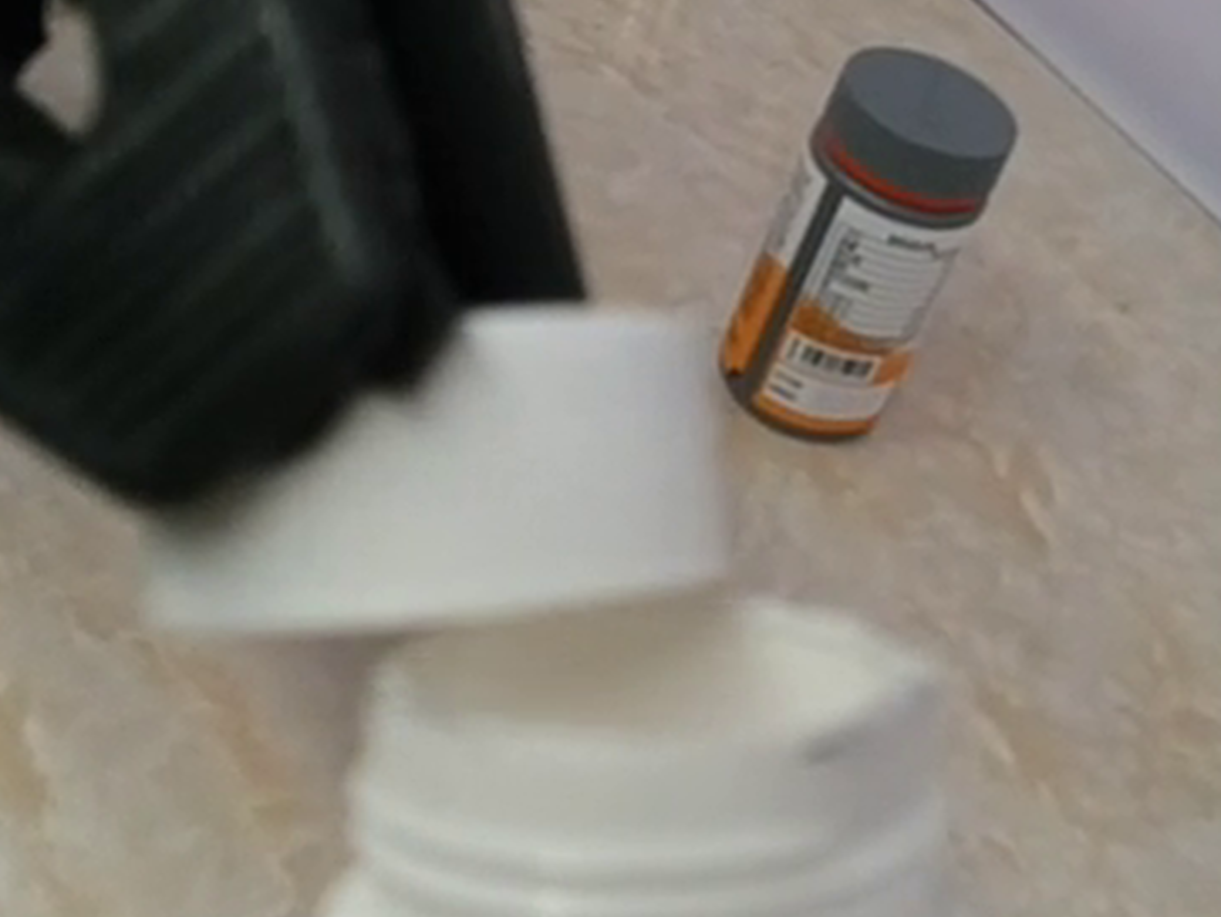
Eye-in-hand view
If the camera turned away from the grey cap at (912, 119) by mistake, from which edge of the view would the grey cap at (912, 119) leave, right or left?
Right

Is it wrong to say that the grey cap at (912, 119) sits right of the white cap at (544, 473) from the camera's point of view?
No

If a background remover erased everything farther away than the nearer of the grey cap at (912, 119) and the white cap at (544, 473), would the grey cap at (912, 119) survive?
No

Looking from the bottom of the picture upward, is the grey cap at (912, 119) seen earlier than the white cap at (544, 473)?
No

